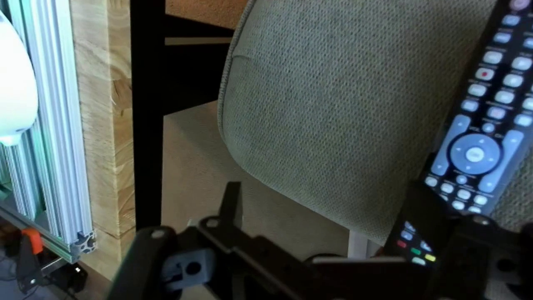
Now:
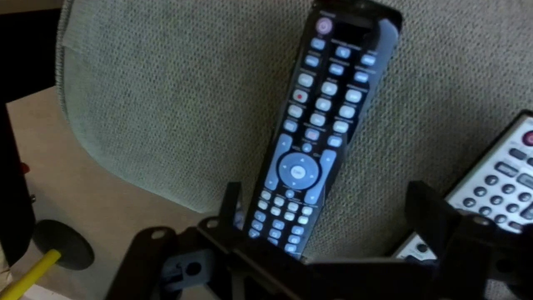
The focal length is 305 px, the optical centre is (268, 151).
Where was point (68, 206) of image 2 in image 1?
hidden
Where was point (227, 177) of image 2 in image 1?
[376, 170]
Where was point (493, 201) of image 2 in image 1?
out of view
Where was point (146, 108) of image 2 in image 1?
[305, 102]
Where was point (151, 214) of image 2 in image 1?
hidden
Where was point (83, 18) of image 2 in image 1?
[258, 30]
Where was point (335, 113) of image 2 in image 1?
[527, 89]
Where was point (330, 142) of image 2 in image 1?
[517, 121]
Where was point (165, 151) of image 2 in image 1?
[315, 143]
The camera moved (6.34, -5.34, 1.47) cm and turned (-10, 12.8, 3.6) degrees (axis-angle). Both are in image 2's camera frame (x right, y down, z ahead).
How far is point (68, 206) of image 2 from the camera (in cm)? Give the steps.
Same point in image 1: hidden, so can't triangulate
Estimated depth: about 152.6 cm
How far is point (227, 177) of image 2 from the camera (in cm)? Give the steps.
Same point in image 1: (376, 170)
Lens distortion: small
Corrected for the turn = (376, 170) rotated by (10, -12.8, -3.6) degrees = (303, 112)
Shift in x = 303 - 227 = 76 px
Pixels from centre = 303 - 268 = 35 px
Depth = (focal length * move right - pixels from centre * move ahead) / shift = (305 * 6.34 - 35 * 1.47) / 76 = (1933.7 - 51.45) / 76 = 1882.25 / 76 = 24.8 cm
